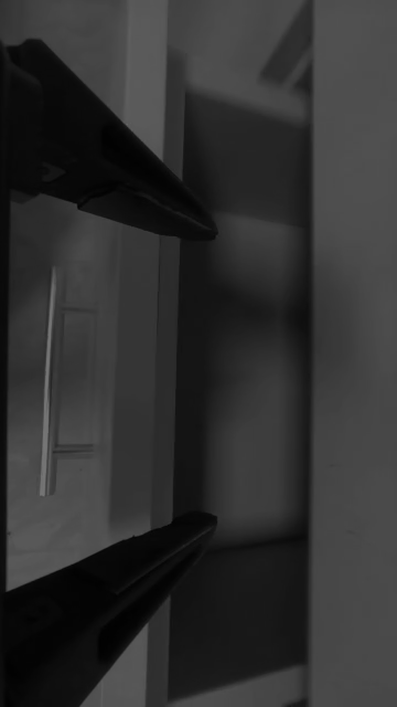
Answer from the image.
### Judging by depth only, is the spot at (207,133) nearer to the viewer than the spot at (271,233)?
yes

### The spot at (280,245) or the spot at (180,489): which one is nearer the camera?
the spot at (180,489)

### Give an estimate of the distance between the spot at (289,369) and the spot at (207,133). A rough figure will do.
0.23 meters

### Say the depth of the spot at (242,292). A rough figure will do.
0.36 meters

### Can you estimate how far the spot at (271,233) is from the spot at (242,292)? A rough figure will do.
0.07 meters

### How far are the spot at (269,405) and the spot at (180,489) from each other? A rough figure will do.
0.12 meters

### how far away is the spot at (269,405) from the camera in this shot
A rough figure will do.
0.36 meters

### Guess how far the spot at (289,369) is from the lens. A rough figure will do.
0.38 meters

